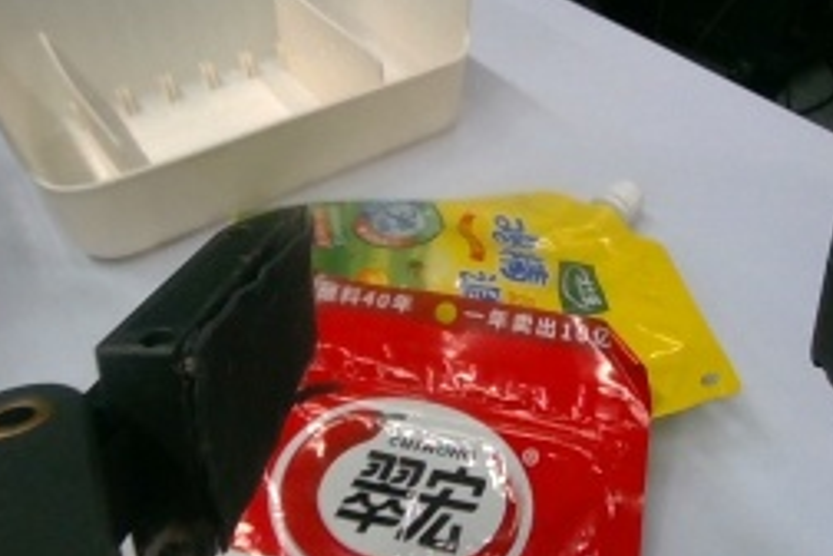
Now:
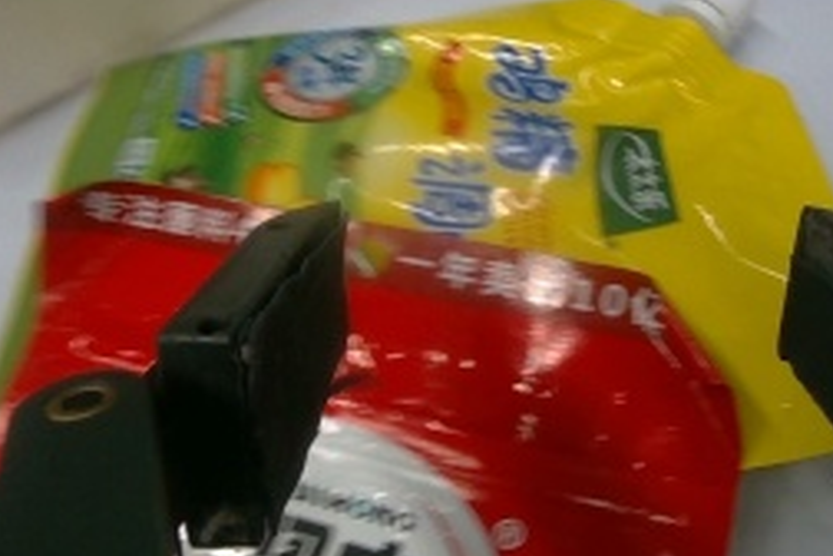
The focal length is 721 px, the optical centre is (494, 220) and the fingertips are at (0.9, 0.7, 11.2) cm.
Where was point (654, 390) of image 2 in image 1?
[605, 378]
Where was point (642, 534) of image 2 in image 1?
[602, 453]
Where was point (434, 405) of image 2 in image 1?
[485, 390]
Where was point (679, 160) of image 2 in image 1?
[606, 281]
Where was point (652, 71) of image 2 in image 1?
[588, 234]
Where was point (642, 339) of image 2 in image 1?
[600, 353]
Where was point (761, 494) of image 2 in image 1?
[662, 453]
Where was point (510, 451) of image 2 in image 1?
[529, 414]
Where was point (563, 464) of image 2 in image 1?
[559, 420]
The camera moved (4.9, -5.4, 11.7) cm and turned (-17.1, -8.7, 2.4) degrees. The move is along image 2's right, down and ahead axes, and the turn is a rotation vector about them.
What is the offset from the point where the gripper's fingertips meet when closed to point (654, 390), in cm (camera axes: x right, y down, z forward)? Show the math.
Same point in image 1: (605, 378)
Lens distortion: small
With the camera's turn undone = (605, 378) rotated by (17.1, 8.7, -2.4) degrees = (720, 154)
Shift in y = 154 - 390 = -236 px
Pixels from centre = 154 - 220 = -66 px
Depth = (focal length · move down - pixels from centre · move ahead) / shift = (721 · (-5.4) - (-66) · 11.7) / (-236) = (-3893.4 - (-772.2)) / (-236) = -3121.2 / (-236) = 13.2 cm
Right of the camera = (x - centre x) · depth / focal length = (654 - 494) · 13.2 / 721 = 2.9 cm
Down from the camera = (y - centre y) · depth / focal length = (390 - 220) · 13.2 / 721 = 3.1 cm
From the fingertips = (right, down, depth) - fingertips = (2.9, 3.1, 13.2) - (0.9, 0.7, 11.2) = (2.0, 2.4, 2.0) cm
Between the fingers? no
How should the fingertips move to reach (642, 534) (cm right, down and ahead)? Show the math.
Same point in image 1: (602, 453)
Lens distortion: small
With the camera's turn undone = (602, 453) rotated by (17.1, 8.7, -2.4) degrees = (715, 227)
Shift in y = 227 - 534 = -307 px
Pixels from centre = 227 - 220 = 7 px
Depth = (focal length · move down - pixels from centre · move ahead) / shift = (721 · (-5.4) - 7 · 11.7) / (-307) = (-3893.4 - 81.9) / (-307) = -3975.3 / (-307) = 12.9 cm
Right of the camera = (x - centre x) · depth / focal length = (642 - 494) · 12.9 / 721 = 2.6 cm
Down from the camera = (y - centre y) · depth / focal length = (534 - 220) · 12.9 / 721 = 5.6 cm
From the fingertips = (right, down, depth) - fingertips = (2.6, 5.6, 12.9) - (0.9, 0.7, 11.2) = (1.7, 4.9, 1.7) cm
Between the fingers? no
